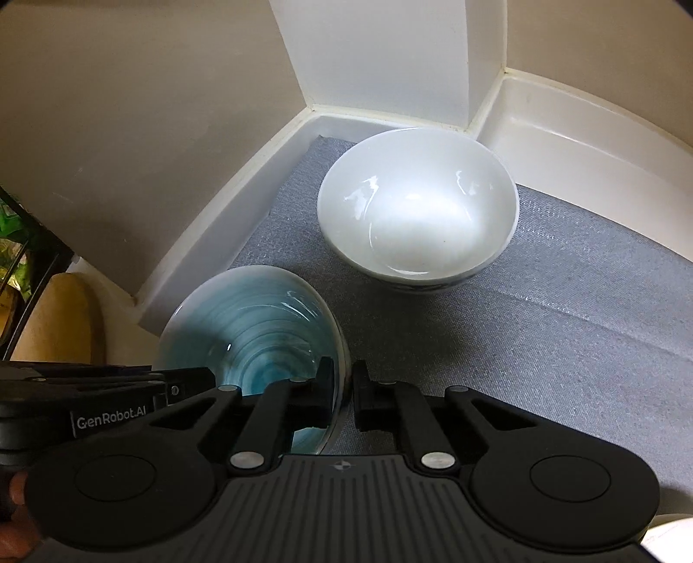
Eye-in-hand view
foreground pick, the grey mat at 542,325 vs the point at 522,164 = The grey mat at 542,325.
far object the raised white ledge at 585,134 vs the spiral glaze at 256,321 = The raised white ledge.
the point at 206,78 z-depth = 7 in.
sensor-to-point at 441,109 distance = 8 in.
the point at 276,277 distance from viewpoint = 6 in.
